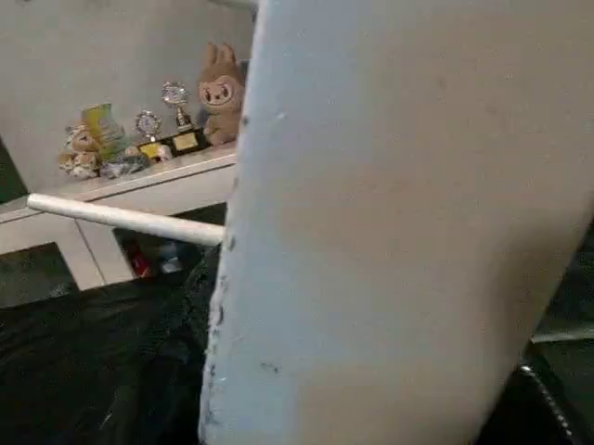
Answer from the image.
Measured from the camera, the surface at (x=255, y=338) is 5.6 centimeters away.
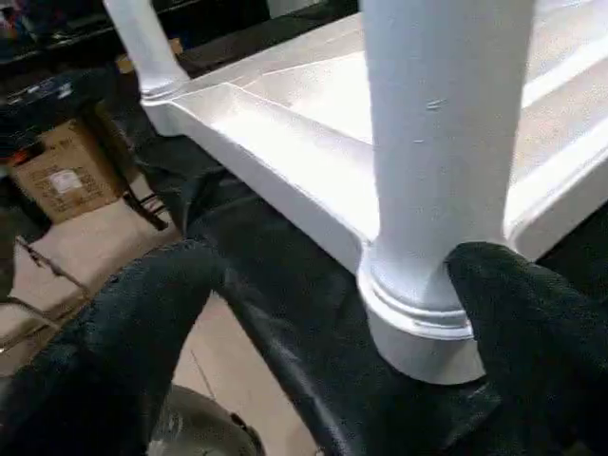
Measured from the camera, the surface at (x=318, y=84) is 39.0 centimeters away.
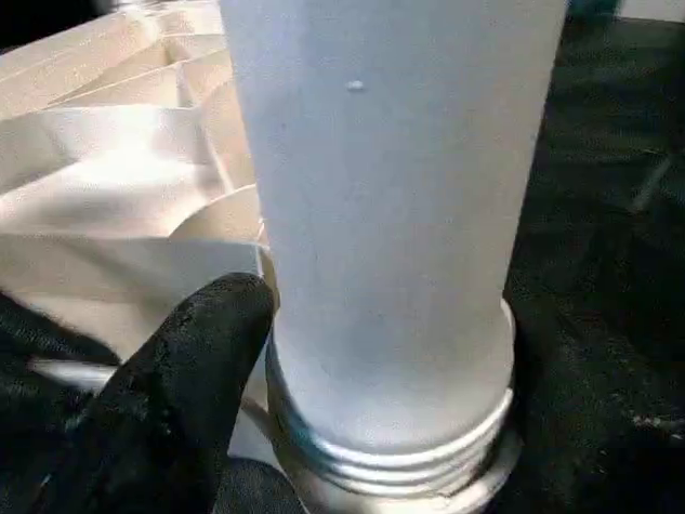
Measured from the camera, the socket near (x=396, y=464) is 7.2 centimeters away.
